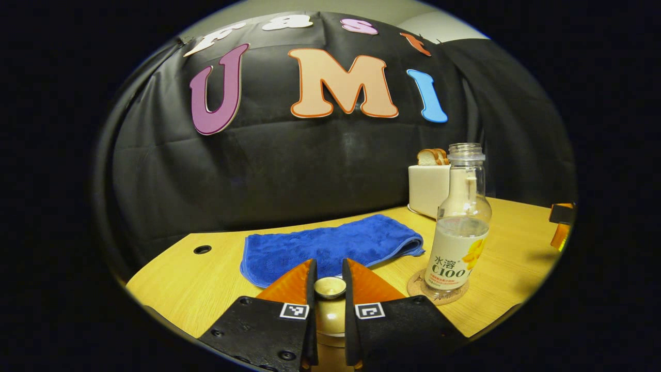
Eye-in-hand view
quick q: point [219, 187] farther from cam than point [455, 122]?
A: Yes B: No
B: No
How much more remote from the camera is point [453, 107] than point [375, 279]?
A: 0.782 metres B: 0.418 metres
B: 0.418 metres
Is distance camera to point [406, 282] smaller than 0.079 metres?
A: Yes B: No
B: No
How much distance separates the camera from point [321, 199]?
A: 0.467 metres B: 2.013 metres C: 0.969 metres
A: 0.467 metres
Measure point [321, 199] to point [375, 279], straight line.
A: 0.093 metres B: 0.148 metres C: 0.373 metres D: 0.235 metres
C: 0.373 metres
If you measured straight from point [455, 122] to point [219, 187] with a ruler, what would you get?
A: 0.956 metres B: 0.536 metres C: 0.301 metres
A: 0.956 metres
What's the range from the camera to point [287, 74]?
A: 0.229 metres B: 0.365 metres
B: 0.365 metres
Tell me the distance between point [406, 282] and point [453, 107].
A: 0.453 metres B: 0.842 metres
B: 0.842 metres
